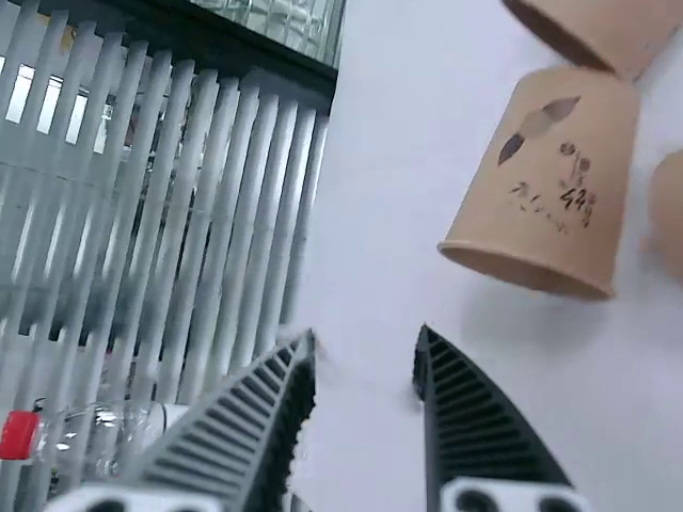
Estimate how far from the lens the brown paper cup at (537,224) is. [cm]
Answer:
It's 18.2 cm away.
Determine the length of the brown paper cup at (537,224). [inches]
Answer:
Around 3.9 in, longest side.
